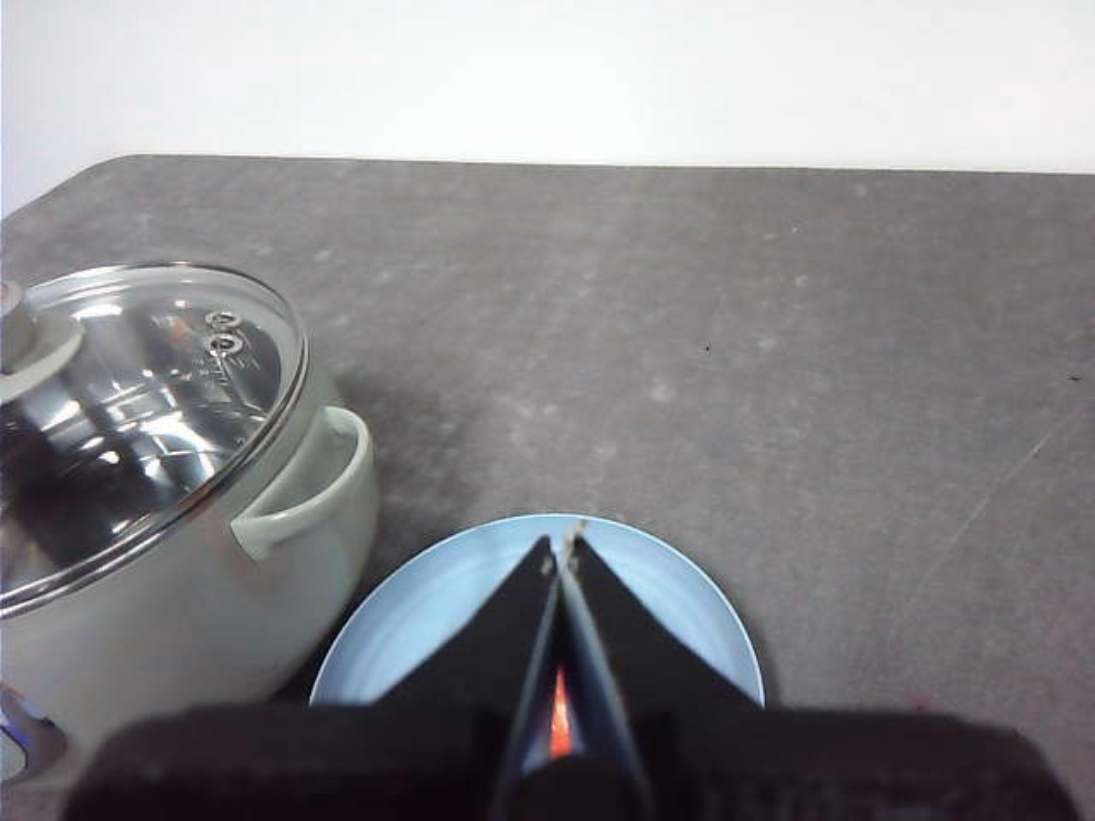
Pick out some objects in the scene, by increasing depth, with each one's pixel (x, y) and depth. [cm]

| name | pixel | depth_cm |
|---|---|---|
| white pot with glass lid | [189, 498] | 29.2 |
| light blue plate | [437, 592] | 40.3 |

